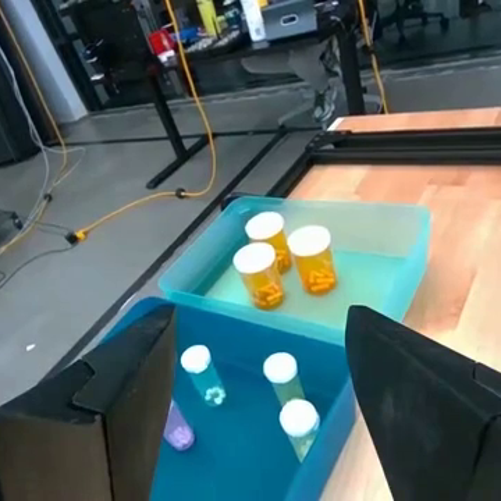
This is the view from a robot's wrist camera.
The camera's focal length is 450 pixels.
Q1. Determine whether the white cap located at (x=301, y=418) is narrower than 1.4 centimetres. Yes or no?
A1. no

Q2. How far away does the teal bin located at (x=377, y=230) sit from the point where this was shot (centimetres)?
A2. 51.2

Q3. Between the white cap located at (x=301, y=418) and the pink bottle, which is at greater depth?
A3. pink bottle

